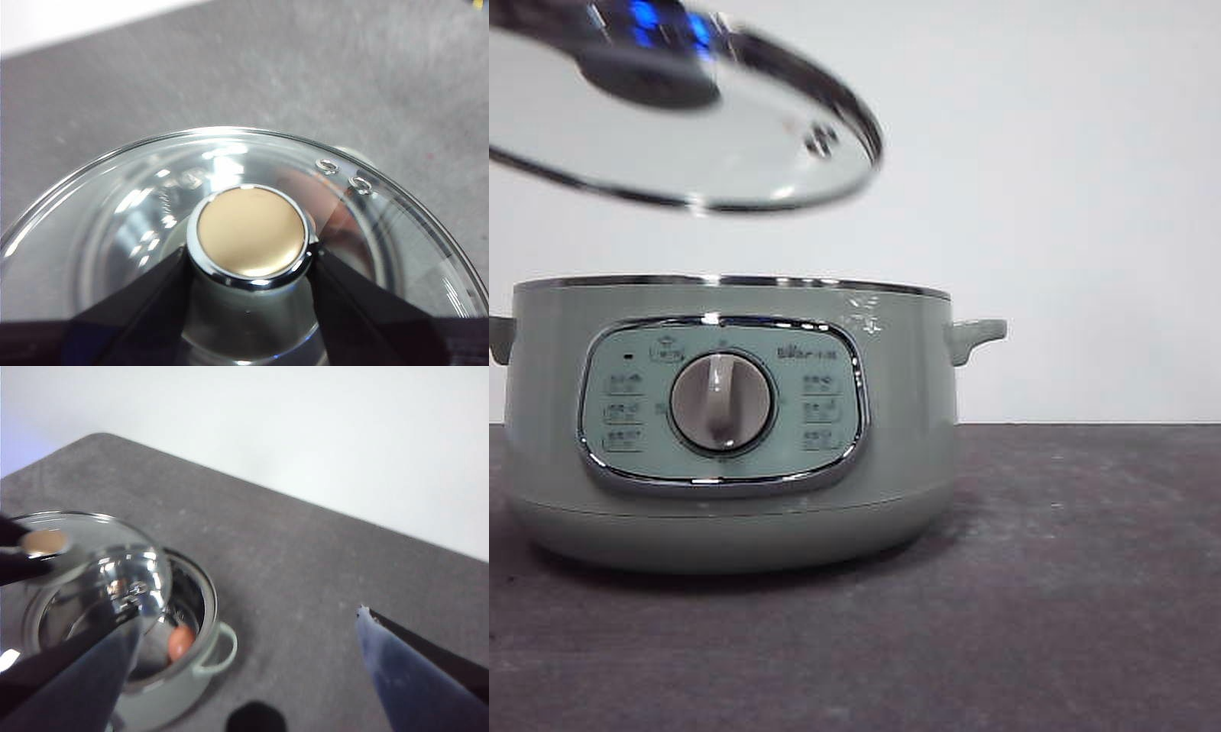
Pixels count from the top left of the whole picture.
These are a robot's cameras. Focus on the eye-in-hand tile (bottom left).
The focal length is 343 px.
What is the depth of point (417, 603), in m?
0.662
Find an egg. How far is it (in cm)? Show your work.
Pixel: (181, 642)
Opposite edges: (168, 656), (189, 627)
Size in pixels = √((189 − 168)² + (656 − 627)²) = 36 px
True size ≈ 4.6 cm
Depth = focal length × true size ÷ size in pixels = 343 × 4.6 ÷ 36 = 43.8 cm
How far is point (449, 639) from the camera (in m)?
0.609
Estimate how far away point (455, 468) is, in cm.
67.1
